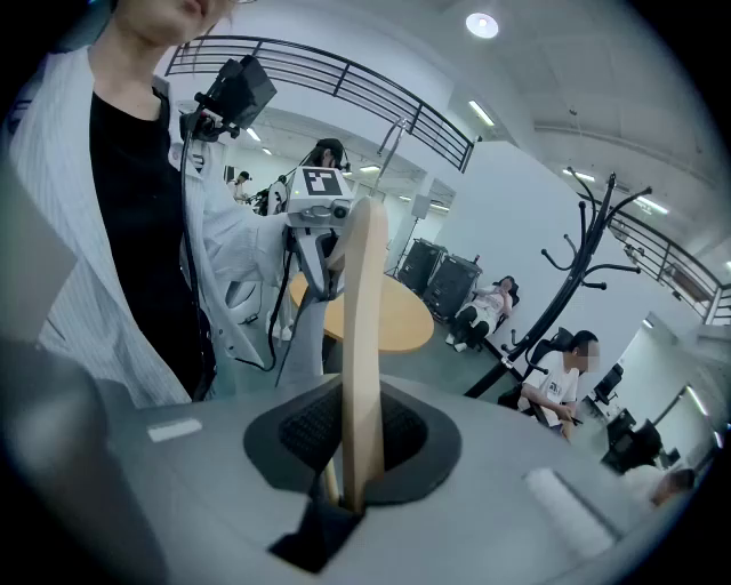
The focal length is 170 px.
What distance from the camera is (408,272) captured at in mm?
3491

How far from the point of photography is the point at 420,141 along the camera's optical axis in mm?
2704

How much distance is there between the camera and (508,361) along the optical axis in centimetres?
51.9

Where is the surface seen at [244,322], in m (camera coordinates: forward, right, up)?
(1.524, -1.174, -0.353)

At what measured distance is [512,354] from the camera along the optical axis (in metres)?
0.52

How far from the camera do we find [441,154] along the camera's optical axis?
9.587 ft

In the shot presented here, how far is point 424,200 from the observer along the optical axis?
2726 mm

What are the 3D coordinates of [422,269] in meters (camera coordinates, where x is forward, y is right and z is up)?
(3.210, 1.156, 0.359)

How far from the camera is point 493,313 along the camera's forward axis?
2183mm

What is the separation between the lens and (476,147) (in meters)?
2.78

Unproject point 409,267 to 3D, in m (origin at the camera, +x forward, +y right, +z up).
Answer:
(3.466, 0.977, 0.408)

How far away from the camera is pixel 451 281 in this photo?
2.64m
